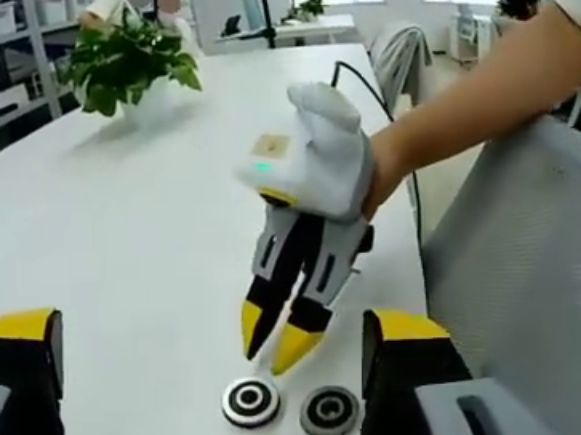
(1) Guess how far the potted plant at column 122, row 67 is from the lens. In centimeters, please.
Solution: 67.7 centimeters
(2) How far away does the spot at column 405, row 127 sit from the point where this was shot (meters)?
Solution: 0.268 meters
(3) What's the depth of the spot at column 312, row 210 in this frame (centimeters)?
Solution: 21.1 centimeters
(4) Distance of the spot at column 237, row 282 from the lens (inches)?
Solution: 13.8 inches
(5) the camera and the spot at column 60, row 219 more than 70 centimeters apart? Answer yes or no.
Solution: No
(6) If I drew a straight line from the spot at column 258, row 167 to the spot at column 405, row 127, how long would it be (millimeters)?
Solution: 146 millimeters
